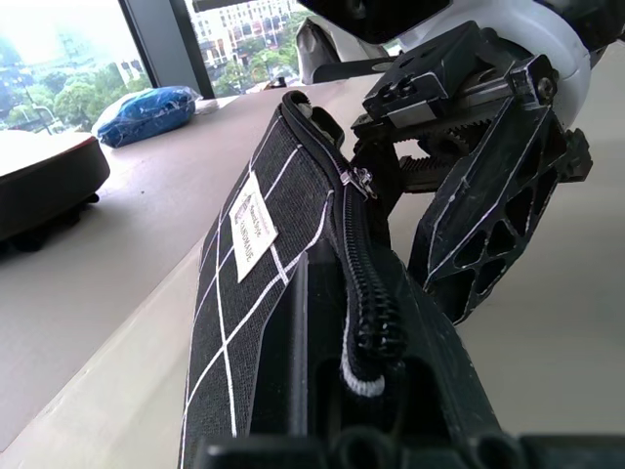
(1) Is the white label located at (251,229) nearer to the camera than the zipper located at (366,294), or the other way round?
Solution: zipper
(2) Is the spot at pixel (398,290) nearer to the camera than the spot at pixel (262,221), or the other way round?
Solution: spot at pixel (398,290)
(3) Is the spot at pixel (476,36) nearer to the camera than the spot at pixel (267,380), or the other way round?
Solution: spot at pixel (267,380)
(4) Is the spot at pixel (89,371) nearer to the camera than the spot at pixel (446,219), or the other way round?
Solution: spot at pixel (446,219)
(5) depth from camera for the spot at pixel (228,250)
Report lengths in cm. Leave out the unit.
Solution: 17.1
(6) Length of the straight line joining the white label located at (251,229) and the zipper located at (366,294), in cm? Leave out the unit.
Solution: 9.6
